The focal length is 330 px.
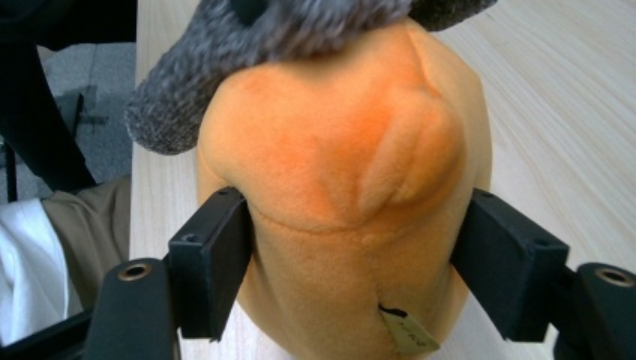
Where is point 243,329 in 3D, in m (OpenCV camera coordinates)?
(-0.039, 0.078, 0.169)

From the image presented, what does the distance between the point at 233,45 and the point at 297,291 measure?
7.1 cm

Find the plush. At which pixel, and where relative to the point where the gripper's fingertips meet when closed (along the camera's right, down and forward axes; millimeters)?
(338,150), offset (-5, -13, -46)

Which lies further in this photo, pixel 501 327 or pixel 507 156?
pixel 507 156

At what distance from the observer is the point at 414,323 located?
79 mm

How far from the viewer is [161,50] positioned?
310 millimetres

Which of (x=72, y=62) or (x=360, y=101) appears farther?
(x=72, y=62)

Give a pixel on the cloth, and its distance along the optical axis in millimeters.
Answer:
(300, 29), 82 millimeters

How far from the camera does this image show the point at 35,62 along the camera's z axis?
34.0cm

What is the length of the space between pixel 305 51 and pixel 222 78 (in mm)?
31

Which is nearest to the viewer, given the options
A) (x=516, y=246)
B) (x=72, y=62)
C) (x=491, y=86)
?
(x=516, y=246)

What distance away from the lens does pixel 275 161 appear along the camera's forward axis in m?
0.07

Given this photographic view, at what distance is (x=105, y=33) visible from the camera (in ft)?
3.78

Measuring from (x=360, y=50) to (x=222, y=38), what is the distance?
4.2 centimetres

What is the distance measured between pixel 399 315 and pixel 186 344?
134mm

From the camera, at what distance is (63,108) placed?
4.047 feet

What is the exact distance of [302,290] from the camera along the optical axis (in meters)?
0.08

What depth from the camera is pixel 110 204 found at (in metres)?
0.31

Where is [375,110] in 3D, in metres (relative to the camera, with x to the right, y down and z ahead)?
(0.012, -0.014, 0.066)
